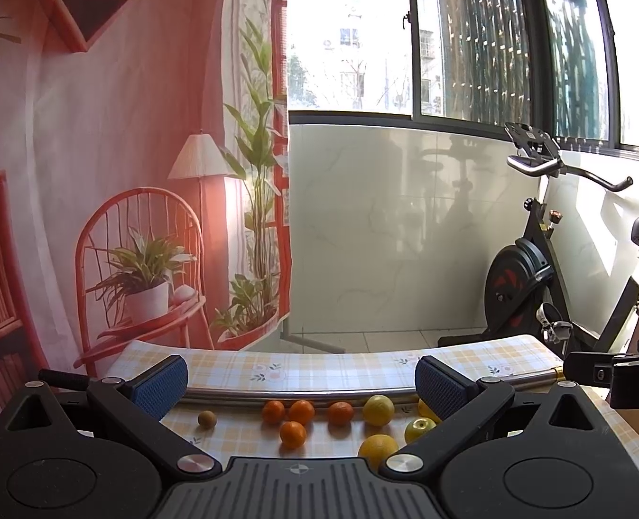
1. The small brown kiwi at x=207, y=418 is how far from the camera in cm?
The small brown kiwi at x=207, y=418 is at a depth of 45.7cm.
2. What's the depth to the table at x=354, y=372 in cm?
Looking through the camera, the table at x=354, y=372 is about 61.7cm away.
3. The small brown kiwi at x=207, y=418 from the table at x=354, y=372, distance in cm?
From the small brown kiwi at x=207, y=418 to the table at x=354, y=372 it is 27.6cm.
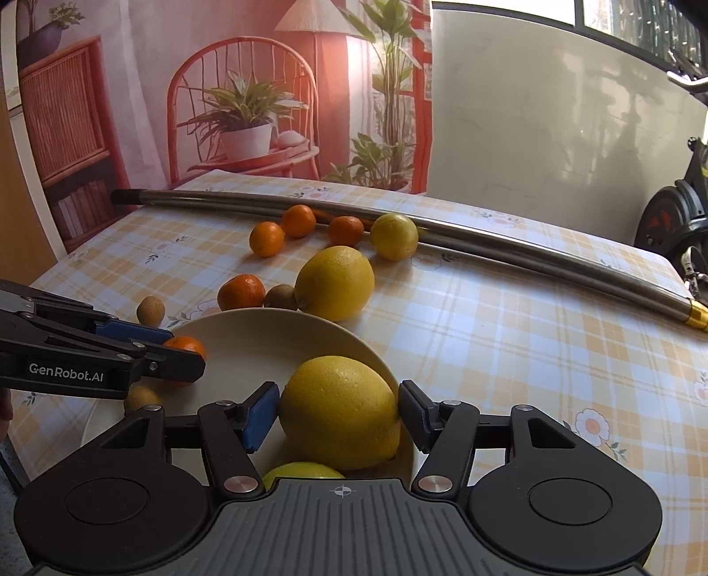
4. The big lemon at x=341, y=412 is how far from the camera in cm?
The big lemon at x=341, y=412 is at a depth of 12.2cm.
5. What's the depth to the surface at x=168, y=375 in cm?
Looking through the camera, the surface at x=168, y=375 is about 16.3cm away.
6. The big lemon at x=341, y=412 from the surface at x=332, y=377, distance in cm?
From the big lemon at x=341, y=412 to the surface at x=332, y=377 it is 1.5cm.
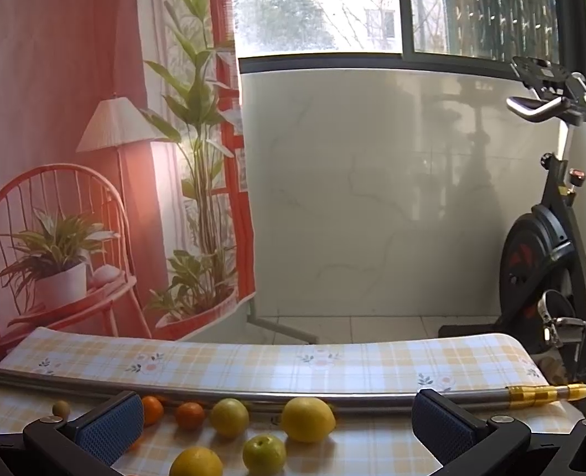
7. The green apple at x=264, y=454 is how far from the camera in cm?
The green apple at x=264, y=454 is at a depth of 38.7cm.
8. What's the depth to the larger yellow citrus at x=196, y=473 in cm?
Looking through the camera, the larger yellow citrus at x=196, y=473 is about 35.1cm away.
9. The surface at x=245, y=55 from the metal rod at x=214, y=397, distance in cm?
From the surface at x=245, y=55 to the metal rod at x=214, y=397 it is 138.5cm.
